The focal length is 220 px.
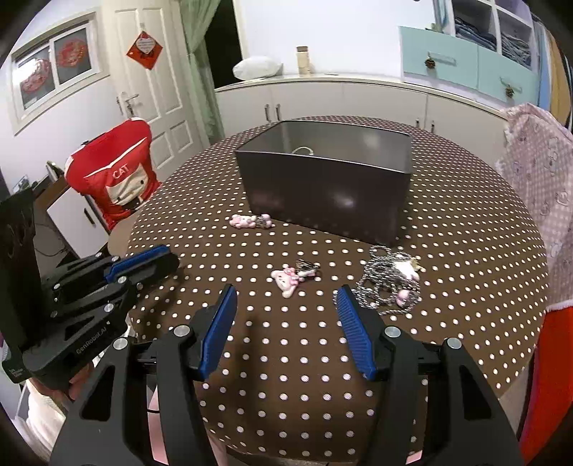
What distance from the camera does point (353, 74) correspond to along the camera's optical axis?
105.7 centimetres

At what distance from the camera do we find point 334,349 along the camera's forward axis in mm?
115

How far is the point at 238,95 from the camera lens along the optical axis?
1044 mm

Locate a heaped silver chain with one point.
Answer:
(388, 283)

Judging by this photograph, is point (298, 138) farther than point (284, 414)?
Yes

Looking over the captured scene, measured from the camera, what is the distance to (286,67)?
1.219 meters

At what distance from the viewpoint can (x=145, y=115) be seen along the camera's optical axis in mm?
1344

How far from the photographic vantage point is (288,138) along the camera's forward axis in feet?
0.779

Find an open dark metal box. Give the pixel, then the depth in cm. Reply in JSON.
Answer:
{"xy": [322, 190], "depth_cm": 15.8}

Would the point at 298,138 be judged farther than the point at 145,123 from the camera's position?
No

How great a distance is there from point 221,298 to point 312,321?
0.204 ft

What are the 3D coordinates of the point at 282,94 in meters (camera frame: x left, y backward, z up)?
(0.015, -0.940, 0.690)

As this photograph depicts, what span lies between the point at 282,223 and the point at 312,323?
99mm

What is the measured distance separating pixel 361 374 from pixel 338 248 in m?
0.096

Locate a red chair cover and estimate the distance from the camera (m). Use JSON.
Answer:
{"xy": [114, 175], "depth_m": 0.699}

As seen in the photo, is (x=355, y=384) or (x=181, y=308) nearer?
(x=355, y=384)

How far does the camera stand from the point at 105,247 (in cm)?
111.2

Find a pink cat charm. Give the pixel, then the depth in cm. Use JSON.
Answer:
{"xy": [288, 281], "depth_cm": 14.9}

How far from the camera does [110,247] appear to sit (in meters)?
0.649

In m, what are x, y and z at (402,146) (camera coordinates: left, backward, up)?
(-0.113, -0.182, 0.085)

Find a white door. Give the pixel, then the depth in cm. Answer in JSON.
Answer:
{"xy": [143, 71], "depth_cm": 114.0}

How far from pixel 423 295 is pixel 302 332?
87 millimetres
